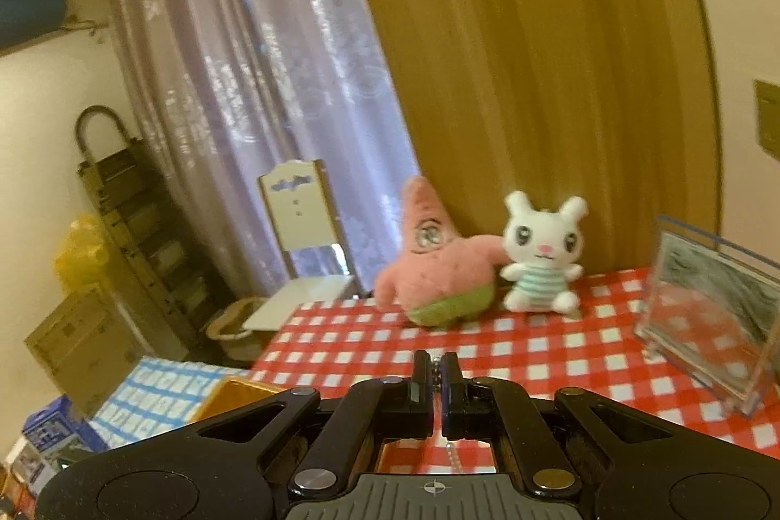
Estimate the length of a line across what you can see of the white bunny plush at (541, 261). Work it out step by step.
Real span ≈ 15.6 cm
Endpoints: (539, 311), (545, 210)
Span in the image = √((545 − 539)² + (311 − 210)²) = 101 px
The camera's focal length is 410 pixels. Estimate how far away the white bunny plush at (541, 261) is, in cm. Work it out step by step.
Depth = focal length × real span ÷ span in the image = 410 × 15.6 ÷ 101 = 63.3 cm
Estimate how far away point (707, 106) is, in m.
0.492
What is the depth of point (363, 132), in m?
1.566
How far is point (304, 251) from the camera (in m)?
1.877
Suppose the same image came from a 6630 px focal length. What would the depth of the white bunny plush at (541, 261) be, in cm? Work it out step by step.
Depth = focal length × real span ÷ span in the image = 6630 × 15.6 ÷ 101 = 1024.0 cm
